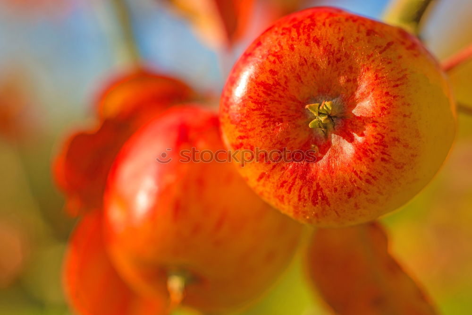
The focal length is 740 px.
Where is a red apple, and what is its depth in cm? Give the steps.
Position in the image: (337, 115)
Endpoints: (226, 85), (450, 145)
Span in pixels = √((450 - 226)² + (145 - 85)²) = 232 px
True span ≈ 4.4 cm
Distance = focal length · true span / span in pixels = 740 · 4.4 / 232 = 14.0 cm
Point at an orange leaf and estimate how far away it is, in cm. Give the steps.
Position in the image: (111, 135)
Endpoints: (66, 208), (159, 76)
Span in pixels = √((159 - 66)² + (208 - 76)²) = 161 px
True span ≈ 4.7 cm
Distance = focal length · true span / span in pixels = 740 · 4.7 / 161 = 21.6 cm
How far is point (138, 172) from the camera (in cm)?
19.0
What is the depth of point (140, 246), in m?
0.186
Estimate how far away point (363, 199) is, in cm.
14.0
